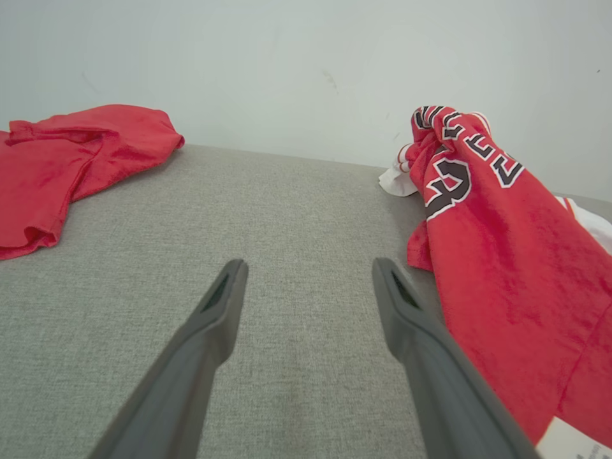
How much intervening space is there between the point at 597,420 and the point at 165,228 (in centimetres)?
27.8

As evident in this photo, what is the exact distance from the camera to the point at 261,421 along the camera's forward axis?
0.487ft

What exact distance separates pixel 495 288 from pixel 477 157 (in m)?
0.103

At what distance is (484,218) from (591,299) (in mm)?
76

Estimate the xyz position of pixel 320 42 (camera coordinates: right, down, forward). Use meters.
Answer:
(0.024, -0.308, 0.502)

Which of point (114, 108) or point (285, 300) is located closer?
point (285, 300)

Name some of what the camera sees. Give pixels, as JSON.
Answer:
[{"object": "small white label", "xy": [570, 444]}]

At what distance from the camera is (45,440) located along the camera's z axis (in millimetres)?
127

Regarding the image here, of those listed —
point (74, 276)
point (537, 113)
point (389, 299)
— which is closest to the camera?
point (389, 299)

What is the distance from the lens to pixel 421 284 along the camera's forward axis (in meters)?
0.226

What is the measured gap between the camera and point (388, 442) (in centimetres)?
14.9

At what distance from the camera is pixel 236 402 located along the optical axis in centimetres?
15.2

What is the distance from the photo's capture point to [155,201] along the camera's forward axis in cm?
25.7

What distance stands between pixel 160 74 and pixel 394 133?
0.433m

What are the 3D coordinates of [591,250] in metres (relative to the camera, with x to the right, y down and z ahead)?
(0.177, 0.013, 0.192)

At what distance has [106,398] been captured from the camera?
14.3 centimetres

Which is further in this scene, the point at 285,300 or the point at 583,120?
the point at 583,120

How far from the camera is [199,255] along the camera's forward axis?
0.704 feet
